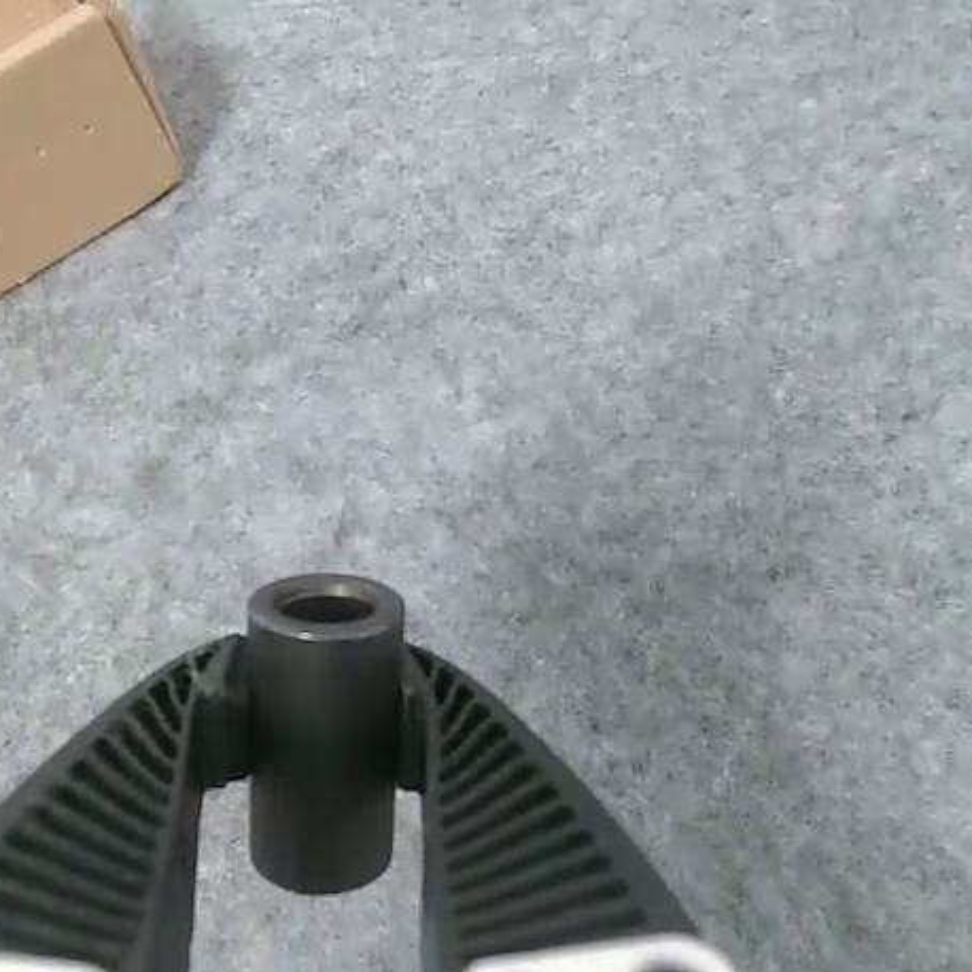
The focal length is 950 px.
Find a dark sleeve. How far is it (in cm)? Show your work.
Location: (323, 733)
Opposite edges: (324, 574), (324, 892)
Apparent size = 892 - 574 = 318 px
Actual size ~ 4.2 cm
Distance from the camera = focal length * actual size / apparent size = 950 * 4.2 / 318 = 12.5 cm
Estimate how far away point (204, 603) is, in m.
0.26
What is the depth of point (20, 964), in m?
0.07
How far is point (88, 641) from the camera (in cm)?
26.3
